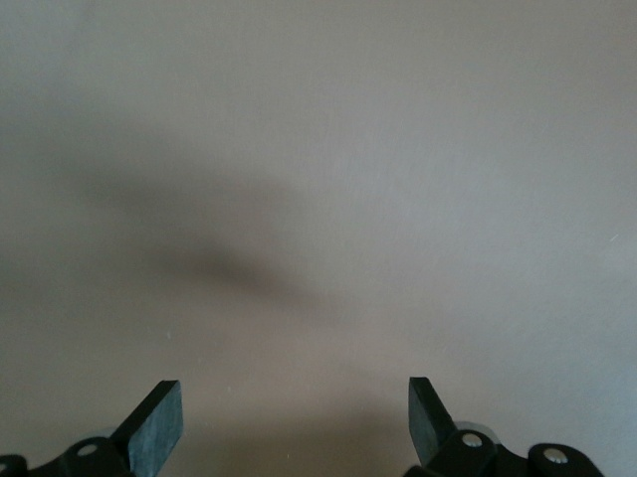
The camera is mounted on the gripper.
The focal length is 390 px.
### Say which is more distant from the camera: the point at <172, 395> or the point at <612, 347>.
Options: the point at <612, 347> | the point at <172, 395>
the point at <612, 347>

### Say which is more distant from the camera: the point at <454, 63> or the point at <472, 396>.
Options: the point at <454, 63> | the point at <472, 396>
the point at <472, 396>

### Estimate how far the point at <63, 103> lies from the point at <345, 180> in the physical scene.
Options: 135 mm | 424 mm | 198 mm | 290 mm
198 mm

### Find the depth of the point at <63, 103>.
Options: 120 mm | 175 mm | 256 mm | 83 mm
256 mm

### How far is the point at <361, 71> from where the picture was taken?
Options: 268 mm | 77 mm | 144 mm
268 mm

### What's the distance from my viewpoint to the point at <345, 180>?
Options: 1654 mm | 281 mm | 916 mm | 507 mm
281 mm

### Estimate how far the point at <472, 396> lies from the point at <454, 63> in the physical scene.
Options: 165 mm | 422 mm | 264 mm
264 mm

